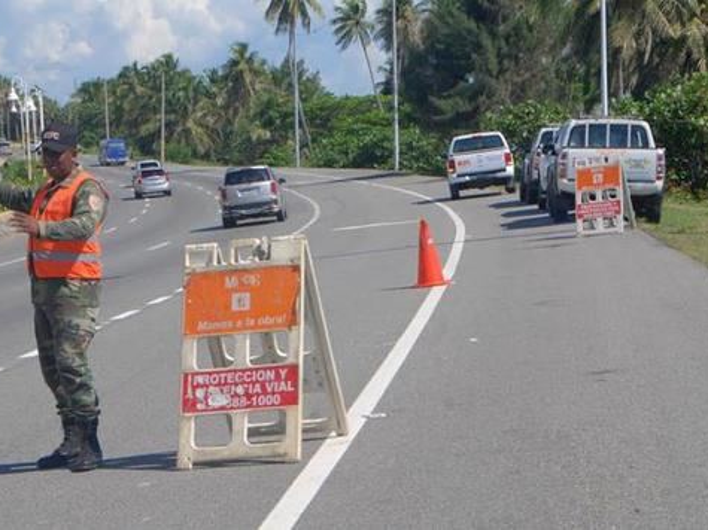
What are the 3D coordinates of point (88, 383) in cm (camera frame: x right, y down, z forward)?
(-155, 69, 857)

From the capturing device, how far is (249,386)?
864 cm

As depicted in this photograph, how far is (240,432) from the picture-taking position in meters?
8.74

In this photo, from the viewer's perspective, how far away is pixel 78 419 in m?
8.59

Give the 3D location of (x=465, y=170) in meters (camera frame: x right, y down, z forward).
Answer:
(3.36, -2.84, 44.41)

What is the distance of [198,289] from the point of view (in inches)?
340

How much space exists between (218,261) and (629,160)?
836 inches

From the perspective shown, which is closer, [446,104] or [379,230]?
[379,230]

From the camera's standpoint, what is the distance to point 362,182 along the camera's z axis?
7034cm

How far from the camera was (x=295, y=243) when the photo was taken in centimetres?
877

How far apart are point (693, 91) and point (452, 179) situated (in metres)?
7.57

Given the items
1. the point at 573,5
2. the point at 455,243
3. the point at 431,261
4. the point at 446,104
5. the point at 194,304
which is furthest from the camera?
the point at 446,104

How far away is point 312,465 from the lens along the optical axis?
8.63 meters

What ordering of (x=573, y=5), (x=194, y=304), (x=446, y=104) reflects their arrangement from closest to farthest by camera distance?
1. (x=194, y=304)
2. (x=573, y=5)
3. (x=446, y=104)

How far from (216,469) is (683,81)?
4232 centimetres

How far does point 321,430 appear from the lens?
9.41 metres

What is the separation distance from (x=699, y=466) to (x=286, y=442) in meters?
2.35

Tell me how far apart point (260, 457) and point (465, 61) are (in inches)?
2767

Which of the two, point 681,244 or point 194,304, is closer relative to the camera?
point 194,304

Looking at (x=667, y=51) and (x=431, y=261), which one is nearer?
(x=431, y=261)

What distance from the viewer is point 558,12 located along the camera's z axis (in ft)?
207

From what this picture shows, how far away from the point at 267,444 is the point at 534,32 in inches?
2773

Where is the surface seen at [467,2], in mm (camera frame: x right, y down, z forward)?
(5962, -13852, 77855)
